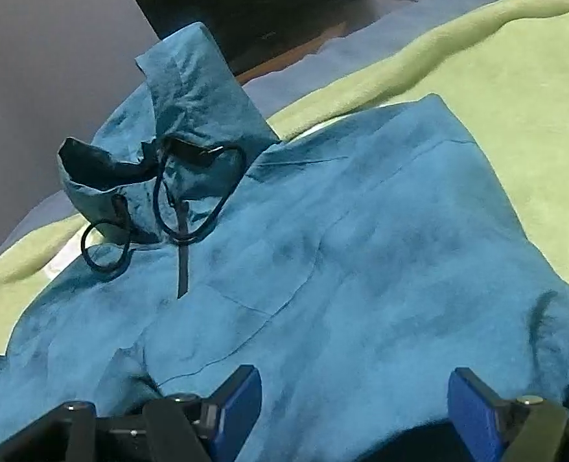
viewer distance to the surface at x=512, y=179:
262 millimetres
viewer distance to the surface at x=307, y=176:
392 millimetres
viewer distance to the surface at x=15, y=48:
2279 millimetres
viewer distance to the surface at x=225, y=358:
274 millimetres
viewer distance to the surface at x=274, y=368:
242 millimetres
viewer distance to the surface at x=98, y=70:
2203 millimetres
